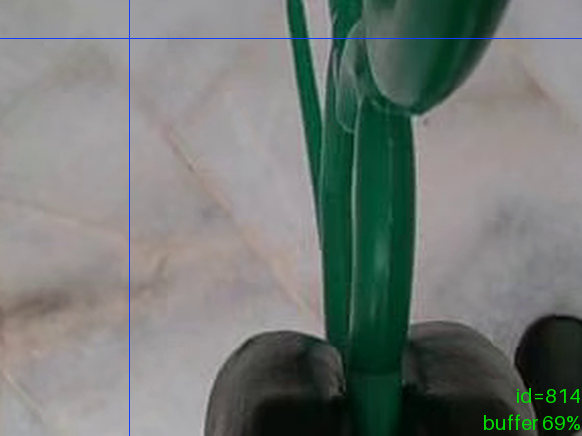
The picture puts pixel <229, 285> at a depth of 655 millimetres.
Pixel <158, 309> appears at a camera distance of 662 millimetres.
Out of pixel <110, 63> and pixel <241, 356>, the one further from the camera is pixel <110, 63>.
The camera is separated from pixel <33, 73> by 692 millimetres.
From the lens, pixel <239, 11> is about 672 millimetres away.
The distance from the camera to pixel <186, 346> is 657 millimetres.
